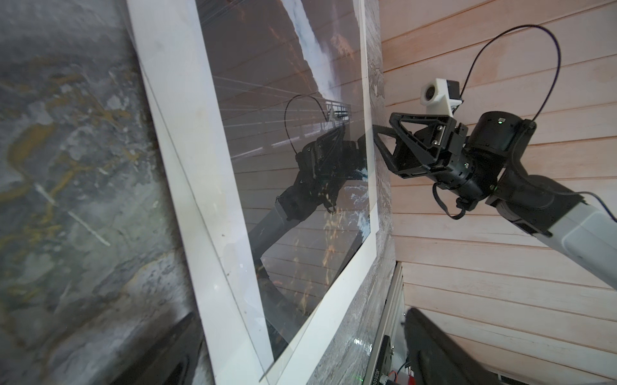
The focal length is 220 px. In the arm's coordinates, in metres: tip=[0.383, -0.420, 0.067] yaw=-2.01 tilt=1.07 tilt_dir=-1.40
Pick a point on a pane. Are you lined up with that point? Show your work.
Pane: at (283, 48)
Going straight down, the gripper lands at: (228, 300)
Gap right in the picture ≈ 0.039 m
Gap up in the picture ≈ 0.157 m
Picture right, in the arm's axes = (cos(yaw), sin(yaw)) = (cos(-2.01), sin(-2.01)) = (-0.425, -0.905)
Picture up, in the arm's axes = (-sin(yaw), cos(yaw)) = (0.905, -0.425)
Move = gap right × picture right + gap up × picture up = 0.039 × (-0.425, -0.905) + 0.157 × (0.905, -0.425) = (0.126, -0.102) m
Target = tip + move = (0.383, -0.420) + (0.126, -0.102) = (0.509, -0.522) m
Distance to move = √(0.126² + (-0.102)²) = 0.162 m
Lined up (within 0.02 m)? 0.162 ≥ 0.02, so no
